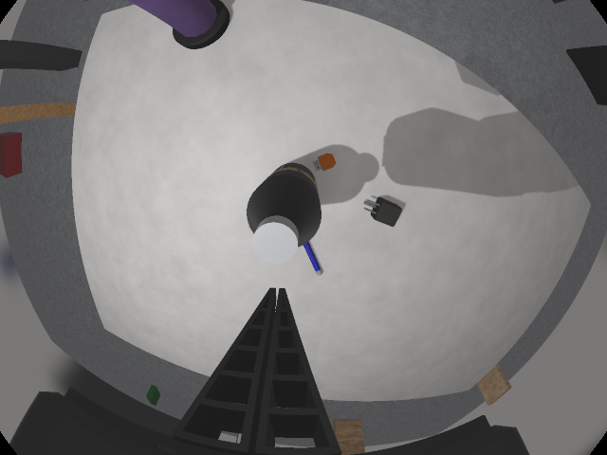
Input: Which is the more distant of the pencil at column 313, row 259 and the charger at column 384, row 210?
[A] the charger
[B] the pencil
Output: B
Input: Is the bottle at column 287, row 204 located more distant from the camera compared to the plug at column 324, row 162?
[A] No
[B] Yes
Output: A
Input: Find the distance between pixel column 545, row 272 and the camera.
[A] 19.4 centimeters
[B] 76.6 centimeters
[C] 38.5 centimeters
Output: C
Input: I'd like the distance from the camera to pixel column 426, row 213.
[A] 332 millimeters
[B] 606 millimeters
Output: A
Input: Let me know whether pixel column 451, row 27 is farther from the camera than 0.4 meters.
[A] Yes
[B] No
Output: A
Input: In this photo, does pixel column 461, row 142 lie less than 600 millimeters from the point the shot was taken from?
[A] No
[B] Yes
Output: B
